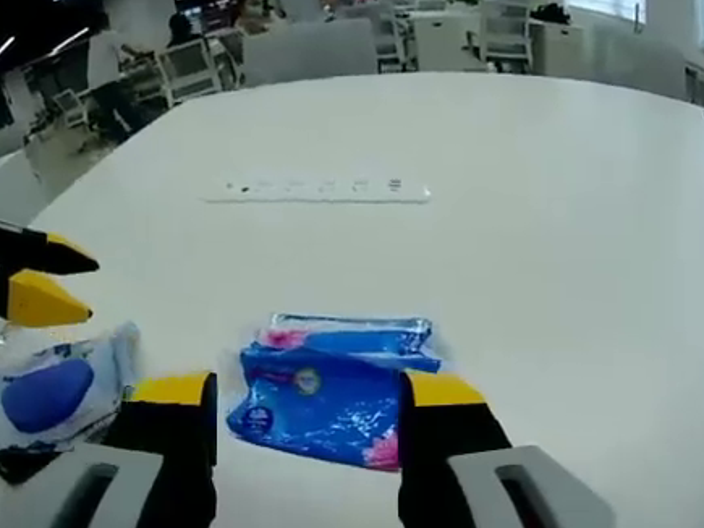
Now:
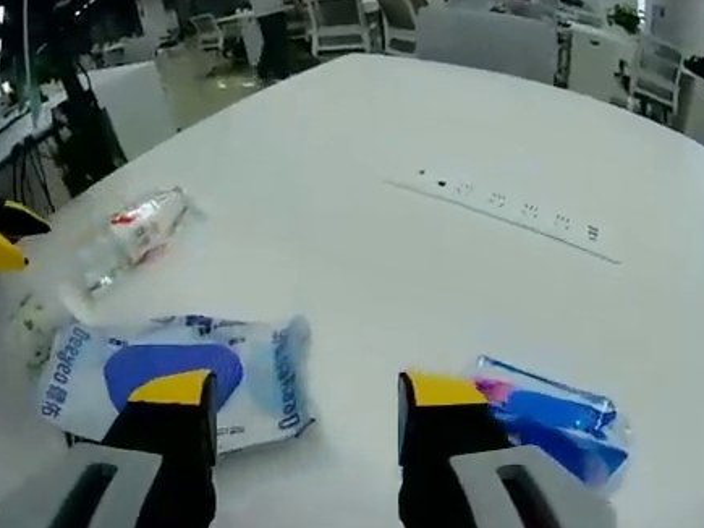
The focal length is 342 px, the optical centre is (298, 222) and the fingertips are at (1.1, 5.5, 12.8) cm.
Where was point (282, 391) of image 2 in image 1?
[117, 383]
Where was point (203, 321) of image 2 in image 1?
[65, 347]
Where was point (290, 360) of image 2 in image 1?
[122, 358]
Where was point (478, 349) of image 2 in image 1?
[275, 310]
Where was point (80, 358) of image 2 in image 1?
out of view
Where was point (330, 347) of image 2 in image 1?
[157, 342]
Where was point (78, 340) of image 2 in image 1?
out of view
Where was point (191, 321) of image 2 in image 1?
[58, 349]
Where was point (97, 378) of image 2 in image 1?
out of view
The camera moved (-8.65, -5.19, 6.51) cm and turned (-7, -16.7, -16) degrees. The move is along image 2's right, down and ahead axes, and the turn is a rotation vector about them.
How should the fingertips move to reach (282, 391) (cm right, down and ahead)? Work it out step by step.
Match in image 1: (117, 383)
Lens distortion: large, but it has little effect on this depth
With the camera's turn undone = (117, 383) rotated by (7, 16.7, 16) degrees = (208, 286)
Parallax in y = 286 - 391 = -105 px
Pixels from centre = 286 - 222 = 64 px
Depth = (focal length * move down - pixels from centre * move ahead) / parallax = (342 * (-5.19) - 64 * 6.51) / (-105) = (-1774.98 - 416.64) / (-105) = -2191.62 / (-105) = 20.9 cm
Right of the camera ≈ -1.1 cm
Down from the camera ≈ 11.3 cm
Offset = (right, down, depth) - fingertips = (-1.1, 11.3, 20.9) - (1.1, 5.5, 12.8) = (-2.2, 5.8, 8.1) cm
Between the fingers? no
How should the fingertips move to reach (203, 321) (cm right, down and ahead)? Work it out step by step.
Match in image 1: (65, 347)
Lens distortion: too large to triangulate
Depth ≈ 27.4 cm
Right of the camera ≈ -8.1 cm
Down from the camera ≈ 8.4 cm
Offset = (right, down, depth) - fingertips = (-8.1, 8.4, 27.4) - (1.1, 5.5, 12.8) = (-9.2, 2.9, 14.6) cm
Between the fingers? no
